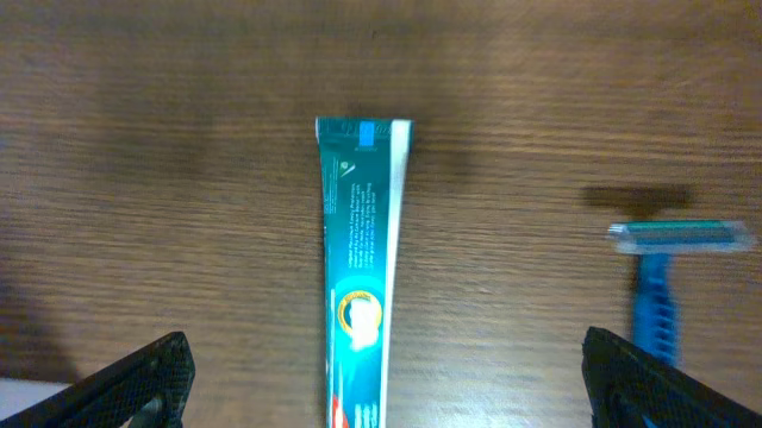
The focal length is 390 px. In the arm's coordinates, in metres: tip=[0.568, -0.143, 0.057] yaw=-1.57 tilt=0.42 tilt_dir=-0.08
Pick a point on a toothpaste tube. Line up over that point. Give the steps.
Toothpaste tube: pixel (363, 144)
Spot straight below the gripper: (373, 312)
Error right in the image ~ -0.004 m
Error up in the image ~ 0.059 m
Image right, in the arm's axes = (cos(yaw), sin(yaw)) = (cos(-1.57), sin(-1.57)) = (0.001, -1.000)
Image up, in the arm's axes = (-sin(yaw), cos(yaw)) = (1.000, 0.001)
Move = error right * image right + error up * image up = -0.004 * (0.001, -1.000) + 0.059 * (1.000, 0.001) = (0.059, 0.004) m
New position = tip + move = (0.568, -0.143) + (0.059, 0.004) = (0.627, -0.139) m
Length of the move = sqrt(0.059**2 + 0.004**2) = 0.059 m
Lined up before the move (within 0.02 m)? 0.059 >= 0.02, so no
